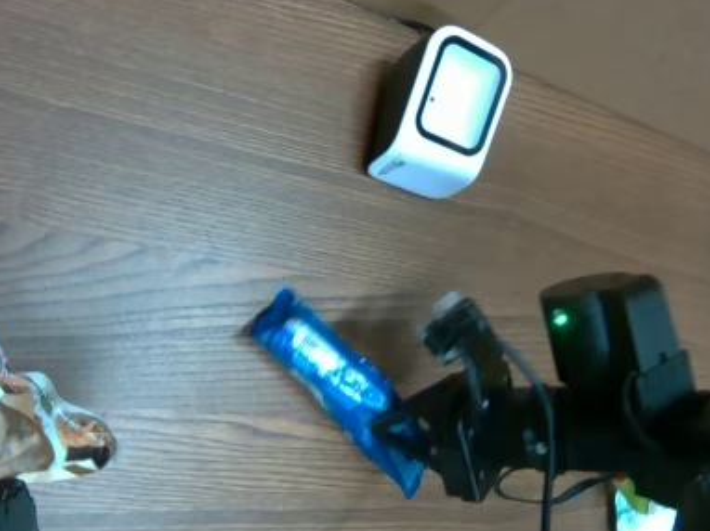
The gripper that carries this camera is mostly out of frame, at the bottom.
**Question:** In gripper-forward terms, how far away is the blue packet located at column 348, row 383 from the tips?
a: 125 centimeters b: 51 centimeters c: 80 centimeters d: 32 centimeters
**Answer:** d

